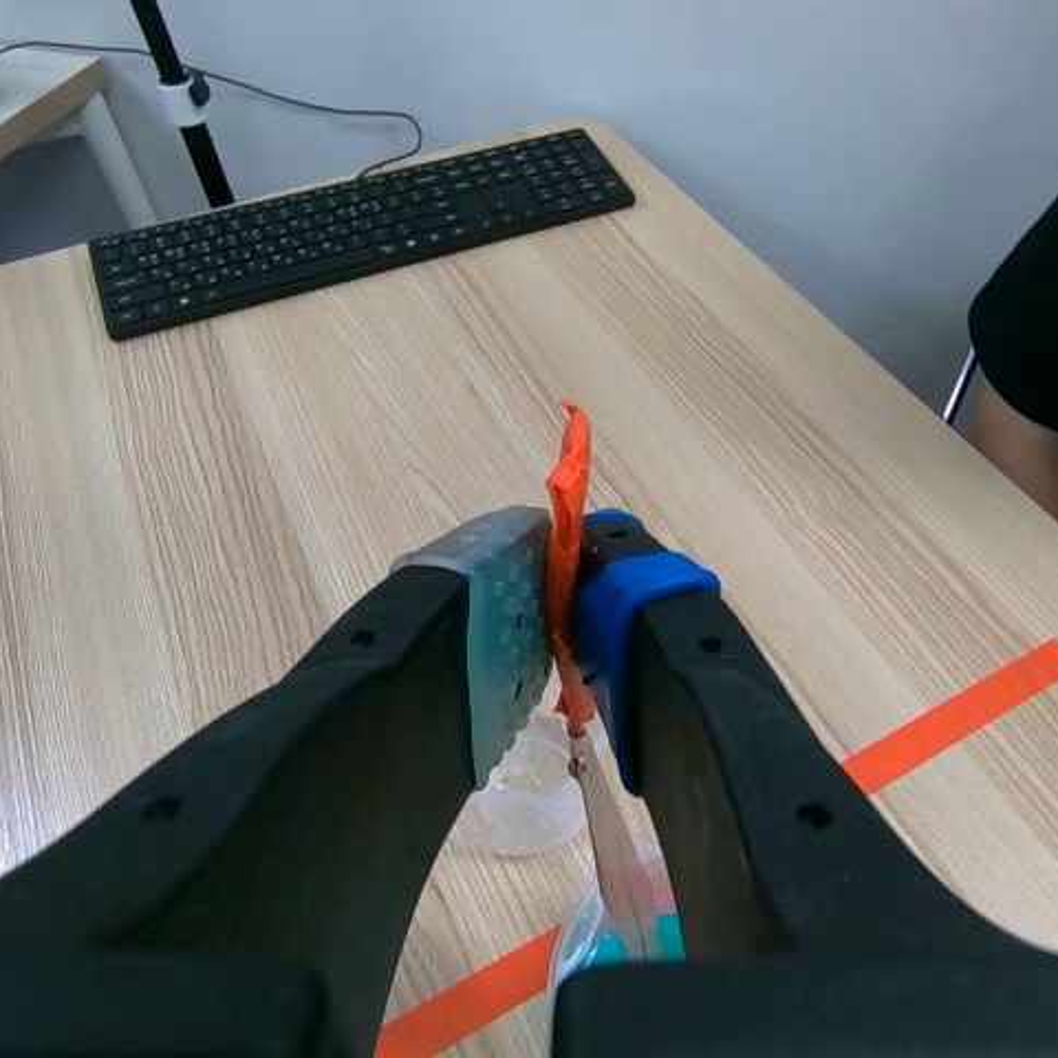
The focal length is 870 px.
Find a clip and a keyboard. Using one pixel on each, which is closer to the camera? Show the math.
Clip: at (569, 530), depth ≈ 12.1 cm
Keyboard: at (358, 214), depth ≈ 70.0 cm
Depths: 12.1 < 70.0
Answer: clip
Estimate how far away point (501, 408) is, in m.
0.58
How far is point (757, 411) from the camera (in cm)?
58.6
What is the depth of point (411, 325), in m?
0.64
